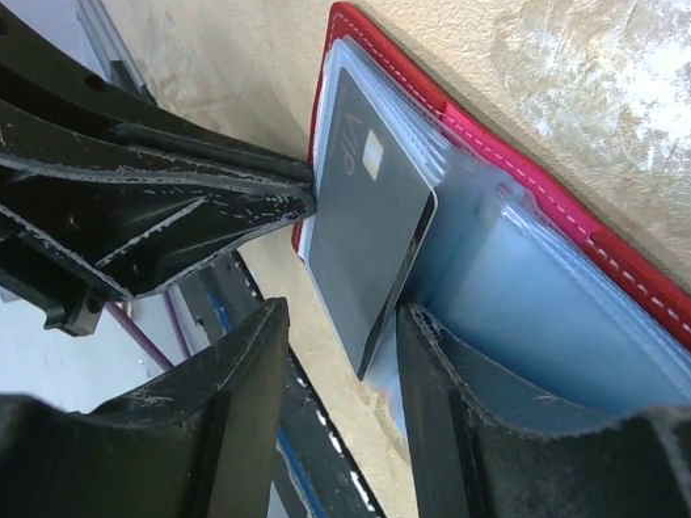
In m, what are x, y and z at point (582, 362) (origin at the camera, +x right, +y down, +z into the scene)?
(0.047, 0.020, 0.102)

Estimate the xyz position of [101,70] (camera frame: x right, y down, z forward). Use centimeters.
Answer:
(-24.5, -19.0, 50.8)

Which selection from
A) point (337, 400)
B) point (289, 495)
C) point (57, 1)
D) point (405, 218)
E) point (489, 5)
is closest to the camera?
point (489, 5)

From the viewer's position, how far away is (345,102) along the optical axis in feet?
0.471

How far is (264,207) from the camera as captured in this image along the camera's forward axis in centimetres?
17.7

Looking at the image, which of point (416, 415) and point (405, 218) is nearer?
point (416, 415)

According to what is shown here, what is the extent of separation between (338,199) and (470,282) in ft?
0.178

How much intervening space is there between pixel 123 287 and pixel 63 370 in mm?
2752

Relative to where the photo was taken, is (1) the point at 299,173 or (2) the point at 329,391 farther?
(2) the point at 329,391

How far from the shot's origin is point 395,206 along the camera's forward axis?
13.2 cm

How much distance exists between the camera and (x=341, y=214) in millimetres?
162

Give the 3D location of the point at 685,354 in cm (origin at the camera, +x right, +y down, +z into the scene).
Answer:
(5.6, 1.6, 8.5)

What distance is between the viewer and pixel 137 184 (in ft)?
0.544

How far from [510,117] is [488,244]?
28 millimetres

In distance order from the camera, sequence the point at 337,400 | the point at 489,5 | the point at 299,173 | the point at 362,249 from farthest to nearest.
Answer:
the point at 337,400, the point at 299,173, the point at 362,249, the point at 489,5

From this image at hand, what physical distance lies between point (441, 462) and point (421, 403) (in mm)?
19

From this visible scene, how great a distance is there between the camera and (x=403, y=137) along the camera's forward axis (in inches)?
4.87

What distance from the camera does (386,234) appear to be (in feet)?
0.457

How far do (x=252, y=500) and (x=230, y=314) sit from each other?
0.792ft

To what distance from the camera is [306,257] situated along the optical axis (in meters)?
0.196

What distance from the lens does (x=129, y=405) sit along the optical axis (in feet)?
0.236

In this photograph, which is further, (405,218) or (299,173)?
(299,173)

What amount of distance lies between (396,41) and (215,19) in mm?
140
